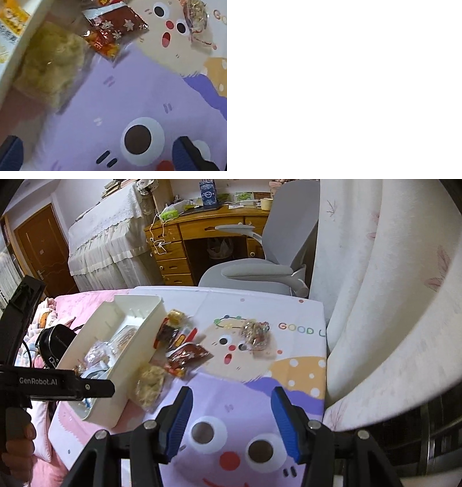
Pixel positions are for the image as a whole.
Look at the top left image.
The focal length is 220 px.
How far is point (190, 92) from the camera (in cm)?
31.3
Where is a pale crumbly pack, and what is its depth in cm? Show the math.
Position in the image: (54, 64)
Edge pixels: (35, 99), (69, 31)
Size in pixels = √((69 - 35)² + (99 - 31)²) = 76 px
Physical size ≈ 8.6 cm
Distance = focal length × physical size / size in pixels = 220 × 8.6 / 76 = 24.9 cm
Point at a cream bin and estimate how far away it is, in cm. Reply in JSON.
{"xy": [32, 17], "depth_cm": 18.0}
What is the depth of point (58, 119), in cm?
25.9
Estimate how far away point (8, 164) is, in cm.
9.2
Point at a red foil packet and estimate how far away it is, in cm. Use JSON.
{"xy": [114, 28], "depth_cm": 26.8}
